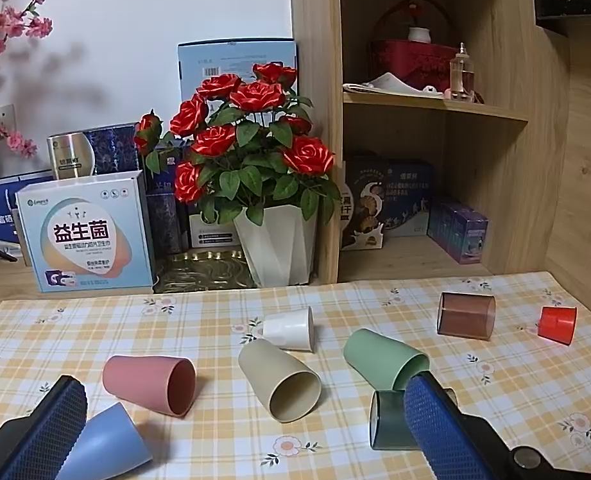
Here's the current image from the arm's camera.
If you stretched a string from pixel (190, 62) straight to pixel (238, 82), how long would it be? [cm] 28.5
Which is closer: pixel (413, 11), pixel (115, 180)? pixel (115, 180)
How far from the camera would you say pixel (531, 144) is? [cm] 70.1
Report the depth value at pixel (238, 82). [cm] 61.6
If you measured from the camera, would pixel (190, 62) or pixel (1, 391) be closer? pixel (1, 391)
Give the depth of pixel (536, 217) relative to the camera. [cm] 76.7
